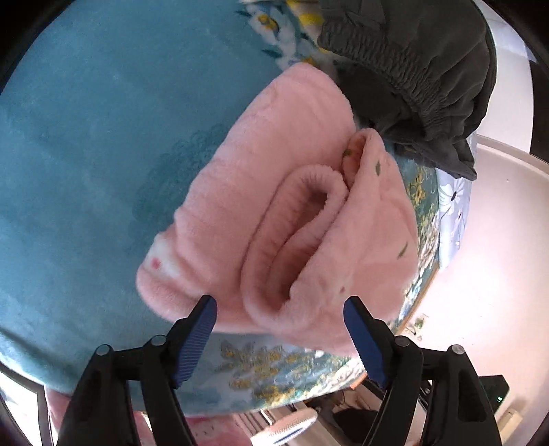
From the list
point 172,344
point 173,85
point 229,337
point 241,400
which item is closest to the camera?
point 172,344

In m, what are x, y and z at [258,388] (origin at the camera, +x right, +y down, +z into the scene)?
(-0.033, 0.274, 0.308)

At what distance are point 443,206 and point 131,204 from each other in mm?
746

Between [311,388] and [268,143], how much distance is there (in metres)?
0.56

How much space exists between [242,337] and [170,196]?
0.634 feet

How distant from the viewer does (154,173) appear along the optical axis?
0.13 metres

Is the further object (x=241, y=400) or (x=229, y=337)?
(x=241, y=400)

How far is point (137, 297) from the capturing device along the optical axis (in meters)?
0.15

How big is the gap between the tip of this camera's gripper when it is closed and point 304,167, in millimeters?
91

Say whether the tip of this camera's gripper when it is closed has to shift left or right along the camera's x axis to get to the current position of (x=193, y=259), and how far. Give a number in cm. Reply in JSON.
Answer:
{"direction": "left", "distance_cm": 5.4}

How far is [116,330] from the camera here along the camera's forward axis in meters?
0.15

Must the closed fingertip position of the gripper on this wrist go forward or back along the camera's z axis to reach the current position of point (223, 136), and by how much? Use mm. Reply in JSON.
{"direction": "forward", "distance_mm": 26}

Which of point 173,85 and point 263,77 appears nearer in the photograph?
point 173,85

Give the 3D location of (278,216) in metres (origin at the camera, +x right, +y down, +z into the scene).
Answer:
(0.001, -0.015, 0.152)

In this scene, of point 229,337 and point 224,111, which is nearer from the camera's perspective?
point 224,111

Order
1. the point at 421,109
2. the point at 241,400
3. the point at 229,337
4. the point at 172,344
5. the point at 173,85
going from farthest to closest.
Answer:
1. the point at 241,400
2. the point at 229,337
3. the point at 421,109
4. the point at 173,85
5. the point at 172,344

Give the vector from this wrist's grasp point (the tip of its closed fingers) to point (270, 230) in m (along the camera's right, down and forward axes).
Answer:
(-0.004, -0.040, 0.021)

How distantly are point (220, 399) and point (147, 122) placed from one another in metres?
0.38

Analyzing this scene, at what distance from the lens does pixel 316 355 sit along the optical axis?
379 millimetres

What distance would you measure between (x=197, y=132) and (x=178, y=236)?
0.270 ft

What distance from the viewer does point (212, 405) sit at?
254 mm

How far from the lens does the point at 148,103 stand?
0.11m

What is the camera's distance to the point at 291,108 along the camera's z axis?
0.14 meters

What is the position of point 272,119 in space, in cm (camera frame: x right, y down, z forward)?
(-0.3, -8.4, 13.4)

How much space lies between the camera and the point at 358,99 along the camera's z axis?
183mm

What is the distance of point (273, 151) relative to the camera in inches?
5.51

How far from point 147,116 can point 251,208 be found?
0.346 feet
